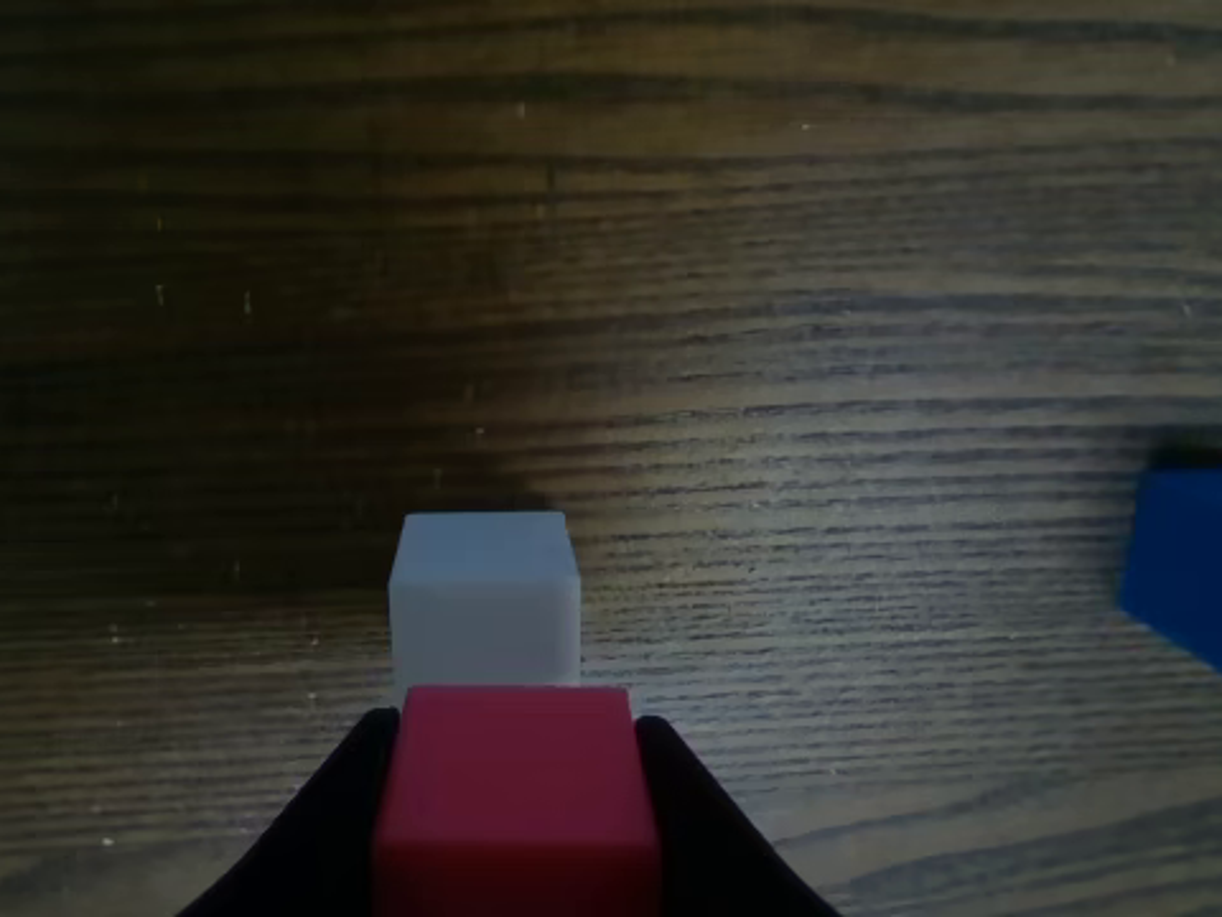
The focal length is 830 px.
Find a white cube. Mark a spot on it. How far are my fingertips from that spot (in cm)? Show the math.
Where the fingertips would meet: pixel (508, 766), depth ≈ 9.6 cm
White cube: pixel (484, 594), depth ≈ 10.9 cm
Forward = object depth − fingertip depth = 10.9 − 9.6 = 1.3 cm
Right of the fingertips ≈ -0.3 cm
Down from the fingertips ≈ -1.8 cm
Distance = √(forward² + right² + down²) = √(1.3² + (-0.3)² + (-1.8)²) = 2.2 cm
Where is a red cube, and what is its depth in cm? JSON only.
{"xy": [518, 796], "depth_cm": 7.4}
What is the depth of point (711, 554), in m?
0.139
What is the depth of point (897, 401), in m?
0.133
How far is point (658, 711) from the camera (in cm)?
14.6
